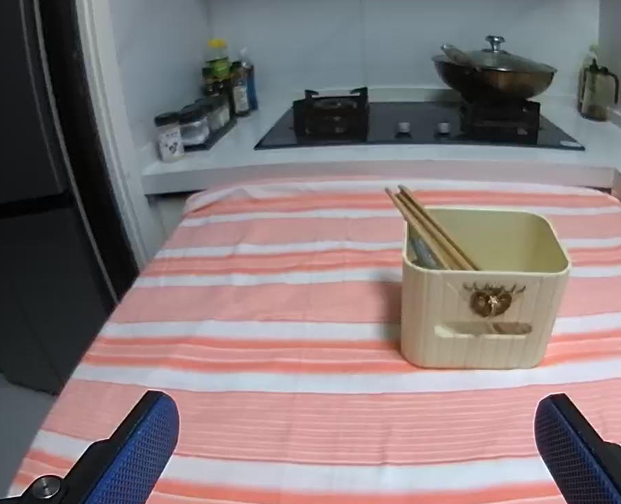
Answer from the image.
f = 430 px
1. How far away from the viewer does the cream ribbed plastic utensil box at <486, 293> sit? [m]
0.353 m.
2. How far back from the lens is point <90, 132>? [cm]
Close to 77.4 cm.
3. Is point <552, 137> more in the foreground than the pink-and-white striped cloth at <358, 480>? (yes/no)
no
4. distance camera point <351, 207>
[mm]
Looks like 748 mm.
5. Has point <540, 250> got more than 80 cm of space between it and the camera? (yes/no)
no
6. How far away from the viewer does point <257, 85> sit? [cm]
Close to 131.7 cm.
